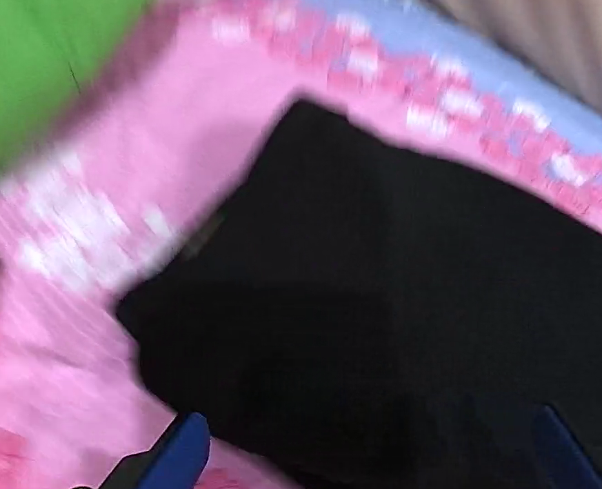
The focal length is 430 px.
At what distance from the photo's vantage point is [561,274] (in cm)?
19.7

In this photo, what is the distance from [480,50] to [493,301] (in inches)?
13.87

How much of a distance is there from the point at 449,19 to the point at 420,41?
9.3 centimetres

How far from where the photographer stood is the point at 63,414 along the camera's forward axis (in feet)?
0.46

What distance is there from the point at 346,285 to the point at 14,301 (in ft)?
0.52

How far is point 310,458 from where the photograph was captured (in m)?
0.14

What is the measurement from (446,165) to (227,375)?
0.16 metres

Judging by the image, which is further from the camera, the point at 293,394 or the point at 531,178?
the point at 531,178

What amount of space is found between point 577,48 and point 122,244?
17.65 inches

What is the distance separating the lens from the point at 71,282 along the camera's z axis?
0.18 m

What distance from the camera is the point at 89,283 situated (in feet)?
0.59

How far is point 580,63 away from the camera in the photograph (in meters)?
0.35

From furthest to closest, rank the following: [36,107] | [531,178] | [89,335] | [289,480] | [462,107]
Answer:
[462,107] > [531,178] > [36,107] > [89,335] > [289,480]

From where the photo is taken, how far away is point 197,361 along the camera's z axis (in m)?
0.15

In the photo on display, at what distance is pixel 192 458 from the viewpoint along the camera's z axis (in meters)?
0.10

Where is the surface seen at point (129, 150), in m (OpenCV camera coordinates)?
(-0.104, -0.057, 0.237)

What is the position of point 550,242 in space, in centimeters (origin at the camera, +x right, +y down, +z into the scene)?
(13.8, -0.4, 20.8)

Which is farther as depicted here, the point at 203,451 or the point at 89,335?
the point at 89,335

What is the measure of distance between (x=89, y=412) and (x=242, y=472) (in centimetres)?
6.6

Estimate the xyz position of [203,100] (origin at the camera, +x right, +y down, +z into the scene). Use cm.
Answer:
(-6.9, -9.9, 27.7)

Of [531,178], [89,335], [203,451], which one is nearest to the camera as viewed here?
[203,451]

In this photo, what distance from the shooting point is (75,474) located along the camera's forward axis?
128 millimetres

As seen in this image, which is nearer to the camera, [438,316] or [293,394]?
[293,394]
